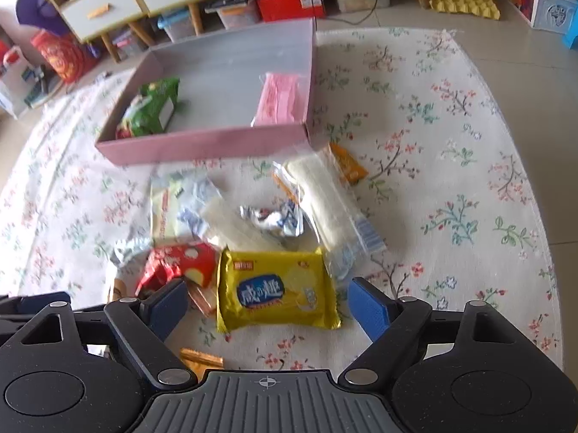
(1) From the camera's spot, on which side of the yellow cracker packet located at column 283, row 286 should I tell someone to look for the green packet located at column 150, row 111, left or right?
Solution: Left
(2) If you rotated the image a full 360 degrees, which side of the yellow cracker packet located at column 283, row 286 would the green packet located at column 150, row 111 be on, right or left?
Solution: Left
